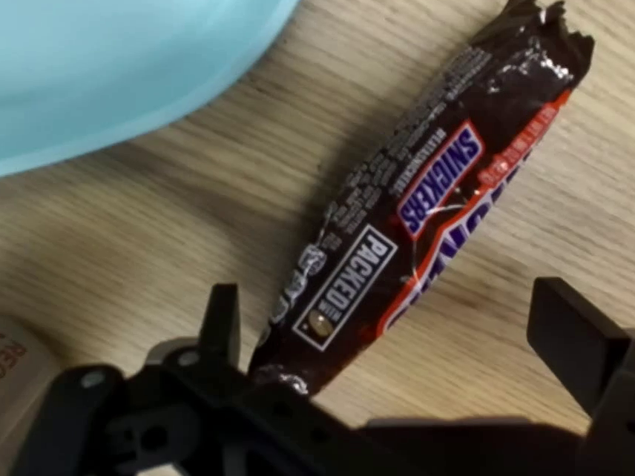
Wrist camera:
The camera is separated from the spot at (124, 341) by 176 millimetres.
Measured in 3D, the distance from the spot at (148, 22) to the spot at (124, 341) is 100 millimetres.
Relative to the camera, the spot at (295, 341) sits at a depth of 150 millimetres.
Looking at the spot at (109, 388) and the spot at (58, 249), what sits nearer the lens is the spot at (109, 388).
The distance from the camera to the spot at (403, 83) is 160 millimetres.
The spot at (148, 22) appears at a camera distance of 146 millimetres.
